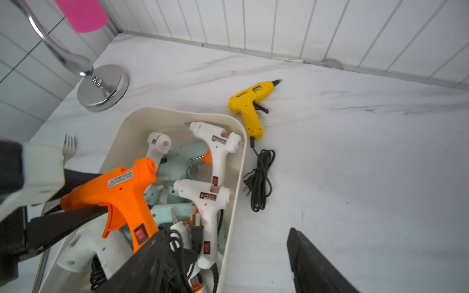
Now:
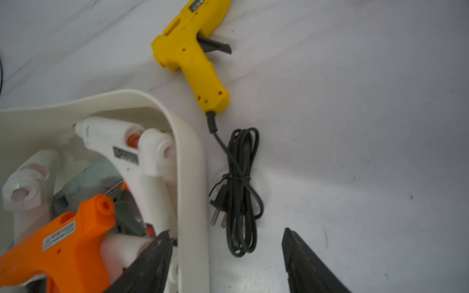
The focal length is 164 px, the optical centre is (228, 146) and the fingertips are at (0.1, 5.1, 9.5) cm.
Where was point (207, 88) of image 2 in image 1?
[254, 125]
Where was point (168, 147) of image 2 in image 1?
[239, 141]
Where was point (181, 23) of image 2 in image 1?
[247, 94]
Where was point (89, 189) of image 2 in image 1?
[183, 156]
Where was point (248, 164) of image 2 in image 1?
[267, 167]
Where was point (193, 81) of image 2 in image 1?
[247, 120]
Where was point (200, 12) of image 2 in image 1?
[257, 92]
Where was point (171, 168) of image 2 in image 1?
[237, 151]
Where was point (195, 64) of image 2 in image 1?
[250, 113]
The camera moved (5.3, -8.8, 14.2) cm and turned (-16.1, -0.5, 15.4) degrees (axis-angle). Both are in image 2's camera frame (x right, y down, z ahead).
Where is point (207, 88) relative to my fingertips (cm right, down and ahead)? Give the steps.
In image 1: (254, 125)
Lens distortion: small
With the camera's turn undone = (254, 125) rotated by (16.1, 0.5, -15.4) degrees = (244, 68)
Shift in x = 244 - 207 = 37 px
Pixels from centre = 244 - 228 = 16 px
Depth = (focal length * move right - pixels from centre * move ahead) / shift = (164 * 5.3 - 16 * 14.2) / 37 = (869.2 - 227.2) / 37 = 642 / 37 = 17.4 cm
Right of the camera ≈ -2.2 cm
Down from the camera ≈ -5.7 cm
From the fingertips = (right, down, depth) - fingertips = (-2.2, -5.7, 17.4) - (0.1, 5.1, 9.5) = (-2.3, -10.8, 7.9) cm
Is that point where the fingertips would close? no
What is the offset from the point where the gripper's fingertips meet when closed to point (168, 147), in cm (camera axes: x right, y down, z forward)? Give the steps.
In image 1: (239, 141)
Lens distortion: small
With the camera's turn undone = (239, 141) rotated by (16.1, 0.5, -15.4) degrees = (233, 91)
Shift in x = 233 - 168 = 65 px
Pixels from centre = 233 - 228 = 5 px
Depth = (focal length * move right - pixels from centre * move ahead) / shift = (164 * 5.3 - 5 * 14.2) / 65 = (869.2 - 71) / 65 = 798.2 / 65 = 12.3 cm
Right of the camera = (x - centre x) * depth / focal length = (168 - 228) * 12.3 / 164 = -4.5 cm
Down from the camera = (y - centre y) * depth / focal length = (147 - 146) * 12.3 / 164 = 0.1 cm
From the fingertips = (right, down, depth) - fingertips = (-4.5, 0.1, 12.3) - (0.1, 5.1, 9.5) = (-4.6, -5.0, 2.8) cm
Is that point where the fingertips would close? no
